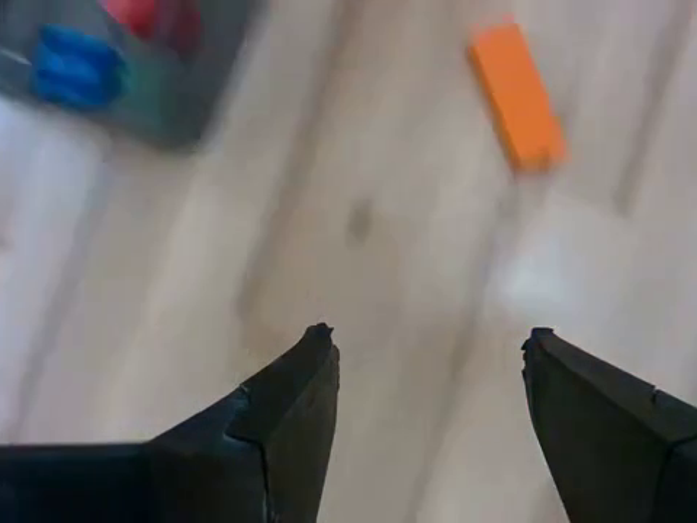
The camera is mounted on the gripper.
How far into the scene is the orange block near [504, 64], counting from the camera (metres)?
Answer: Maybe 0.230 metres.
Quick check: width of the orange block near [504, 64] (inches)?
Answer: Around 1.0 inches, I'd say.
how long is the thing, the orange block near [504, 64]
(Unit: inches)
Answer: I make the orange block near [504, 64] about 2.9 inches.
